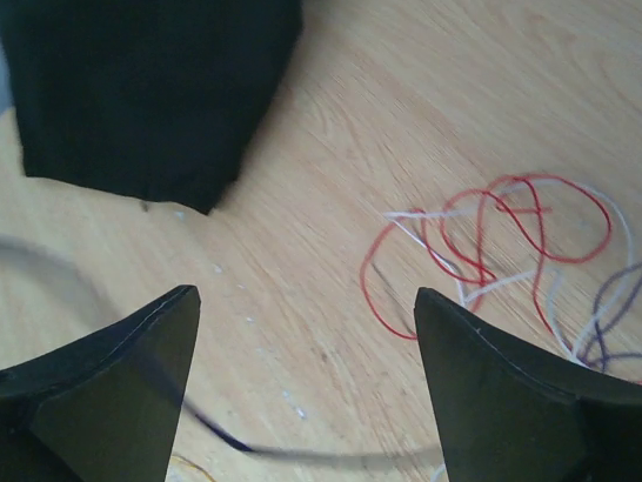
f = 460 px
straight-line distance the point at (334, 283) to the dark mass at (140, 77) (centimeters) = 24.1
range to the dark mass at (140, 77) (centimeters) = 39.0
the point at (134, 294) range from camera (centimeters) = 39.7
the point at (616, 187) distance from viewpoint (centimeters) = 30.6
